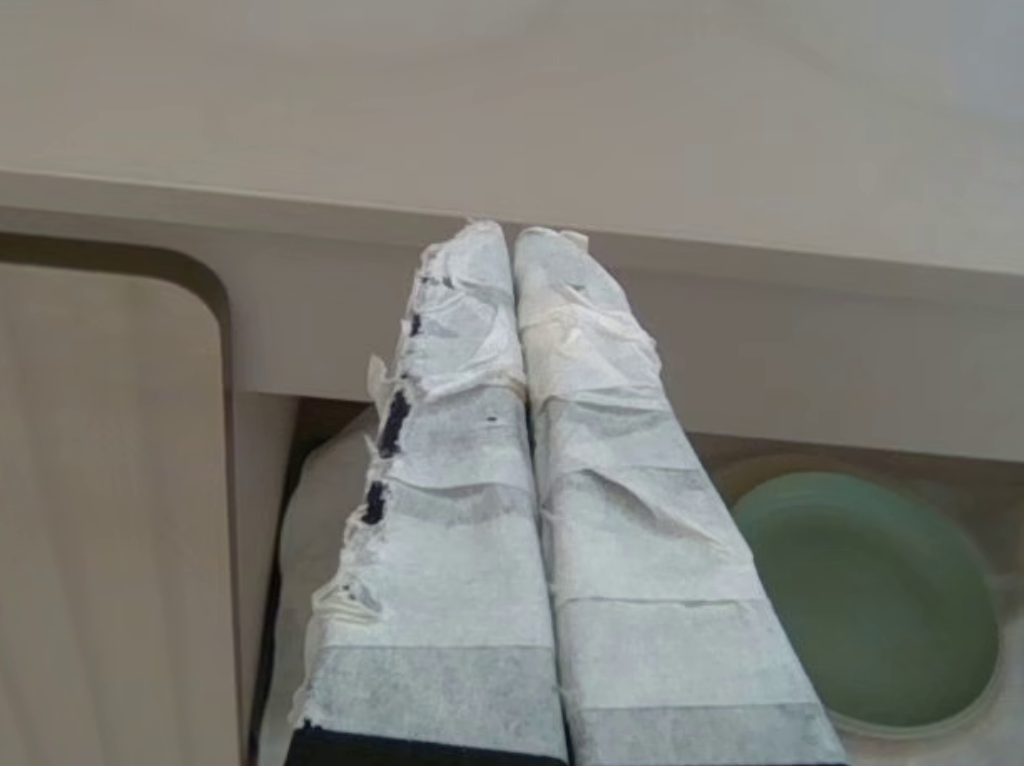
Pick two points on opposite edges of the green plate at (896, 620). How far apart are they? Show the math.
Physical span ≈ 19.5 cm
Endpoints: (821, 471), (950, 727)
Apparent span = sqrt((950 - 821)^2 + (727 - 471)^2) = 287 px
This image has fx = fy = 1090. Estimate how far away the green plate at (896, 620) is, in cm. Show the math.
Depth = focal length * physical span / apparent span = 1090 * 19.5 / 287 = 74.1 cm
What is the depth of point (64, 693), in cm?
56.8
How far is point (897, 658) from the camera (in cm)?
74.5
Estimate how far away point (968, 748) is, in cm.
70.6
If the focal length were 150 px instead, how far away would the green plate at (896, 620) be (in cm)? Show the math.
Depth = focal length * physical span / apparent span = 150 * 19.5 / 287 = 10.2 cm
